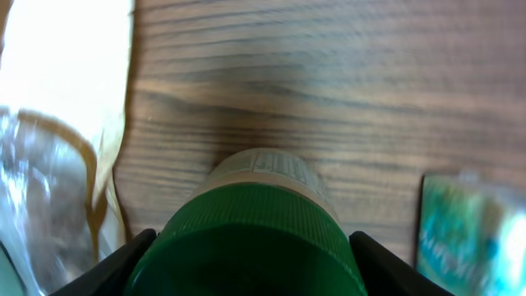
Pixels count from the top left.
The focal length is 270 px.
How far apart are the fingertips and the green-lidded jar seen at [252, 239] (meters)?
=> 0.04
